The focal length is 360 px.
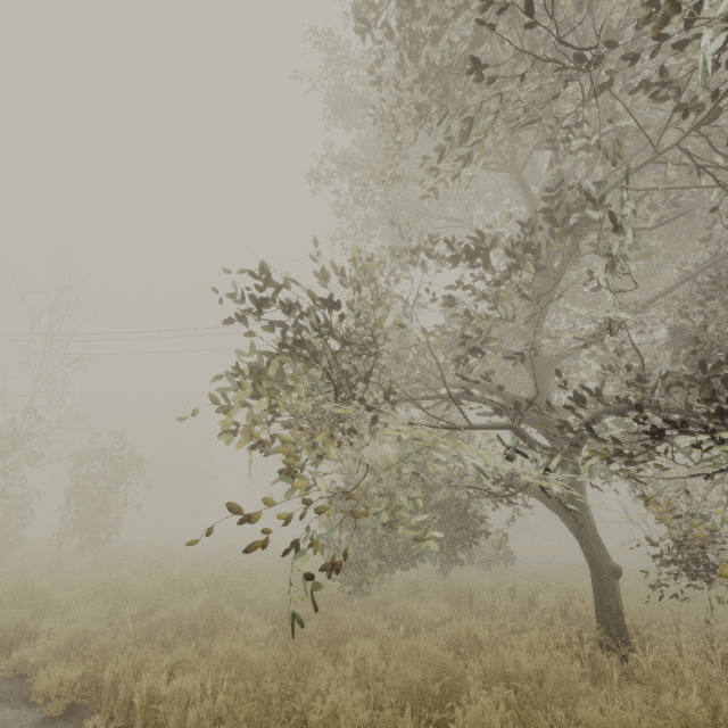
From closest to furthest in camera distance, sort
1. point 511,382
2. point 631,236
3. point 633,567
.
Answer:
point 631,236, point 511,382, point 633,567

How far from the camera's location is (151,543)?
18.7 metres

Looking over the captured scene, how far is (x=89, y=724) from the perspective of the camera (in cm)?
376

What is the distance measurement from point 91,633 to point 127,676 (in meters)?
2.10

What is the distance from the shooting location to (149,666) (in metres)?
4.54

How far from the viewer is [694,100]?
283cm

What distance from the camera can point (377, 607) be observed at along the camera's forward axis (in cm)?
777

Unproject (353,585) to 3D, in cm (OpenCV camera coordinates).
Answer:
(-26, 527, 867)

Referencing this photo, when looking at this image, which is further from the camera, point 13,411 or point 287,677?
point 13,411

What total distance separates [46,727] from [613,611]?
7490mm

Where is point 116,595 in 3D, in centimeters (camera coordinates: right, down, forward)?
(-499, 467, 734)

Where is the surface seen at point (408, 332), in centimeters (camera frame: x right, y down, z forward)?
(122, -85, 991)

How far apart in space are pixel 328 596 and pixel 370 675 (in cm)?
288

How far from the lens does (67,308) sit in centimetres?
2095

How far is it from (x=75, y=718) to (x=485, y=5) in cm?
783

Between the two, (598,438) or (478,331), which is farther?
(478,331)

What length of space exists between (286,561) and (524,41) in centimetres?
1708

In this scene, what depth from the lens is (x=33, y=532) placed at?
3216 cm

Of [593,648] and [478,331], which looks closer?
[478,331]

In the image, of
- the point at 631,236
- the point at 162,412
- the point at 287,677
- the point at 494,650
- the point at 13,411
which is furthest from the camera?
the point at 162,412

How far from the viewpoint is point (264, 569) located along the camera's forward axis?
12.2m
